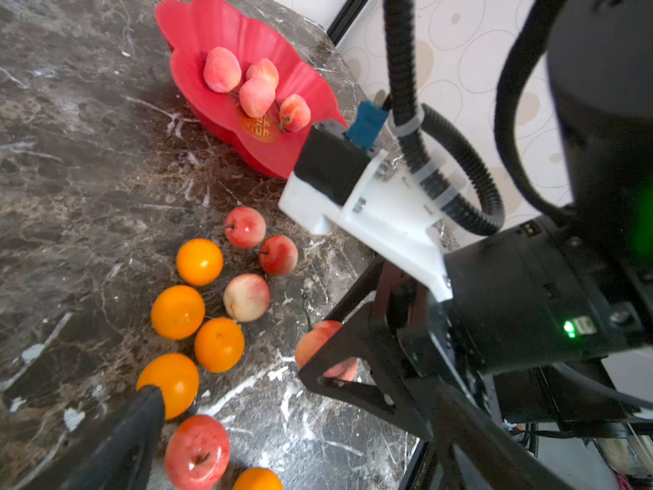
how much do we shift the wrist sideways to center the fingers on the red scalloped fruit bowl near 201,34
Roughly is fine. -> 11 centimetres to the left
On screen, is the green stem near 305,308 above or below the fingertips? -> above
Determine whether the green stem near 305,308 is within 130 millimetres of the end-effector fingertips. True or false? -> false
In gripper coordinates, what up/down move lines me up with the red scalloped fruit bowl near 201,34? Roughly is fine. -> 15 centimetres up
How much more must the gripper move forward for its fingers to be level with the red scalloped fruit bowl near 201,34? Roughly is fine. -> about 32 centimetres
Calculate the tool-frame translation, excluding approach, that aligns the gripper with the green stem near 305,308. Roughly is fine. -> 1 centimetre to the right, 9 centimetres down
